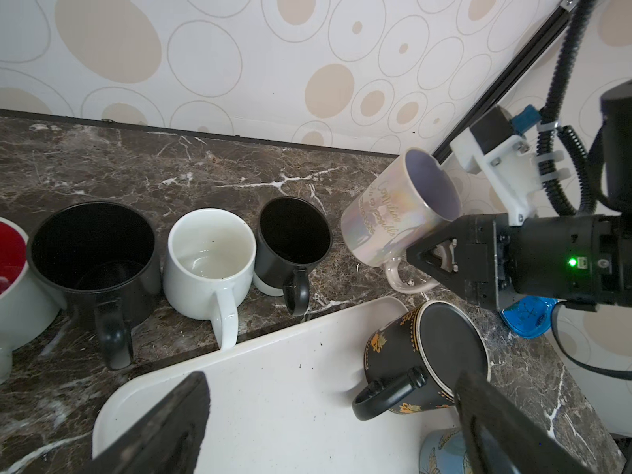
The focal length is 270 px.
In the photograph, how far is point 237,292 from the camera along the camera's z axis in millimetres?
289

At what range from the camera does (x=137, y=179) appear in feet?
1.24

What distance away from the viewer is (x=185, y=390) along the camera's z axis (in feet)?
0.28

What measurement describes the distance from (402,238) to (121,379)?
0.30 metres

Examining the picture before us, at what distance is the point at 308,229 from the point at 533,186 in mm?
236

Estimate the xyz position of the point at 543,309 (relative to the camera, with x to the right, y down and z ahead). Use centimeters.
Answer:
(41.7, 12.3, 45.3)

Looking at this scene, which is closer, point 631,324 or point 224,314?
point 224,314

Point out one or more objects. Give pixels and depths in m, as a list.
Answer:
- pearly mug (381, 221): 0.269 m
- worktop (81, 164): 0.362 m

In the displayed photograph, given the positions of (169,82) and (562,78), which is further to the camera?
(169,82)

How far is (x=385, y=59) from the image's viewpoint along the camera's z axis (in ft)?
1.67

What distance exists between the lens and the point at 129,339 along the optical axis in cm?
22.8

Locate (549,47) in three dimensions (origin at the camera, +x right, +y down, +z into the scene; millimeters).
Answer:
(523, -395, 554)

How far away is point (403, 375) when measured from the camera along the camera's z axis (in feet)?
0.87

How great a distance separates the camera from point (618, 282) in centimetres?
14.3

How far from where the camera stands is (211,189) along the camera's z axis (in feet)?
1.36

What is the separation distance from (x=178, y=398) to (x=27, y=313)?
0.24m

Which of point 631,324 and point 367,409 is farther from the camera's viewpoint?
point 631,324

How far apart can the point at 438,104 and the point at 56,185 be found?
732 mm
